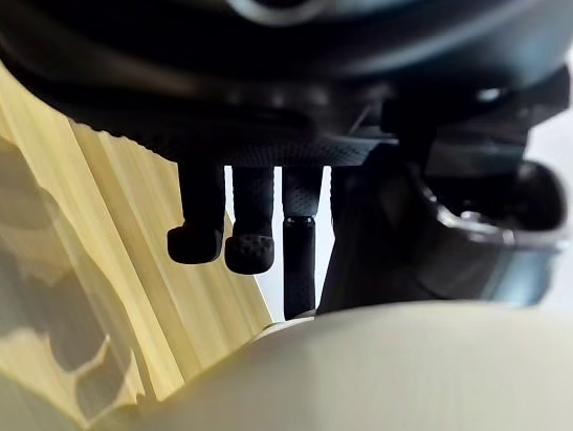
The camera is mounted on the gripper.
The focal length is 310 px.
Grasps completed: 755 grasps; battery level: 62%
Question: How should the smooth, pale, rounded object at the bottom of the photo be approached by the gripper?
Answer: Slowly and gently

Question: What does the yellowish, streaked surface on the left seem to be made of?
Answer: Possibly wood

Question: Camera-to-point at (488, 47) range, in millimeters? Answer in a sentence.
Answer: From where the picture was taken, the point at (488, 47) is about 45 millimetres away.

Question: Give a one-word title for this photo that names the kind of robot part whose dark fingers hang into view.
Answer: Gripper

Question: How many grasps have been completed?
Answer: 755 grasps have been completed.

